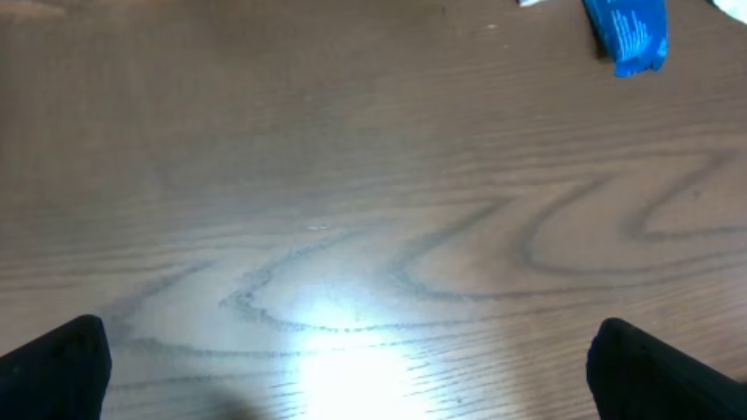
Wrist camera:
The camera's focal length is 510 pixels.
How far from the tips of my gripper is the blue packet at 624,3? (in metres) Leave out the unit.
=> 0.371
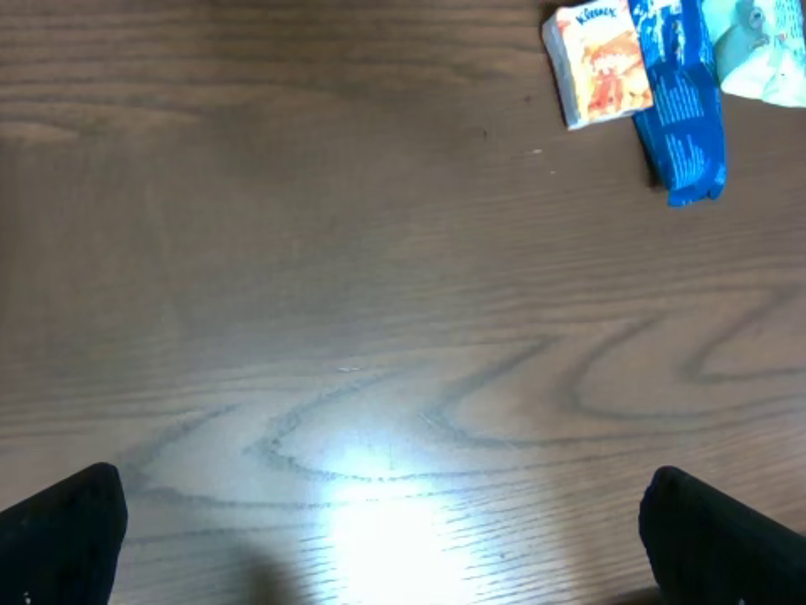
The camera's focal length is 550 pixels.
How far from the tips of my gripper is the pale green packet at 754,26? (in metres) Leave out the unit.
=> 0.438
